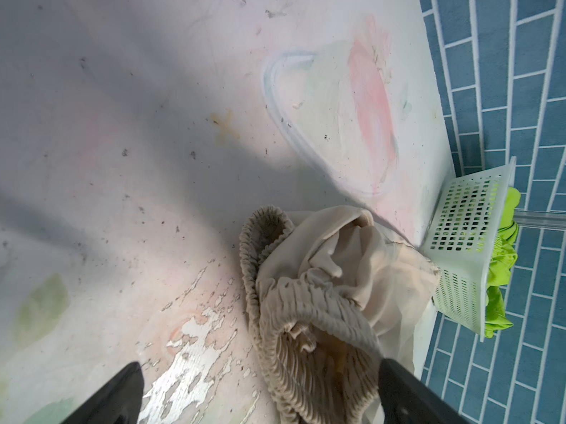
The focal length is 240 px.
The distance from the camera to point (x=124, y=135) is 4.7 inches.
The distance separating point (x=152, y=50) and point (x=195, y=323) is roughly 6.1 inches.
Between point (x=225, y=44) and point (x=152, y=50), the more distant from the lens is point (x=225, y=44).
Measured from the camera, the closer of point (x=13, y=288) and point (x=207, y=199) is point (x=13, y=288).
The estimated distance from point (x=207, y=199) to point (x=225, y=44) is 3.7 inches.
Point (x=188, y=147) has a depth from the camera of 5.7 inches.
